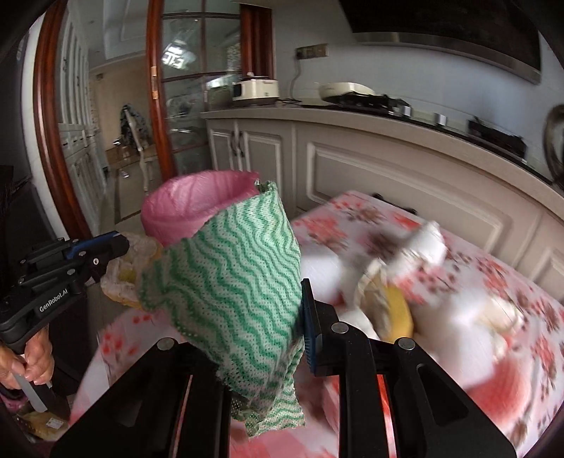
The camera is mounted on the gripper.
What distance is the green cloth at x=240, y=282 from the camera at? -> 8.4 centimetres
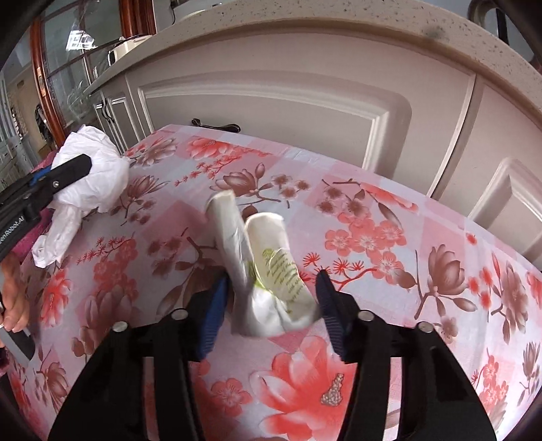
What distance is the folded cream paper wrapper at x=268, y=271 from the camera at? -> 11.2 centimetres
